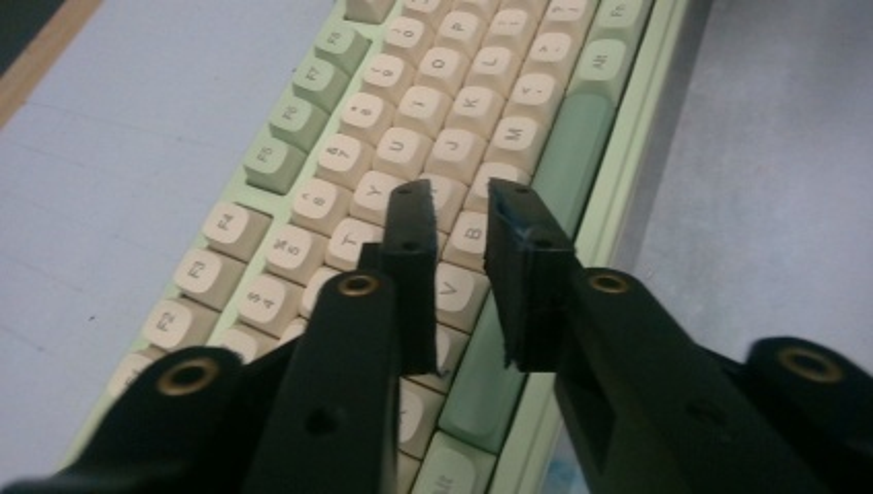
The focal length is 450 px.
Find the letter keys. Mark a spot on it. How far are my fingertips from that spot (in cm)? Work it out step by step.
Where the fingertips would meet: pixel (456, 228), depth ≈ 10.8 cm
Letter keys: pixel (412, 114), depth ≈ 16.1 cm
Ahead = object depth − fingertip depth = 16.1 − 10.8 = 5.3 cm
Right of the fingertips ≈ -1.3 cm
Down from the fingertips ≈ -4.3 cm
Distance = √(ahead² + right² + down²) = √(5.3² + (-1.3)² + (-4.3)²) = 6.9 cm
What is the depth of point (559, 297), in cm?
8.3
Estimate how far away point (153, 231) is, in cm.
21.8
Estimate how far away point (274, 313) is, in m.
0.14
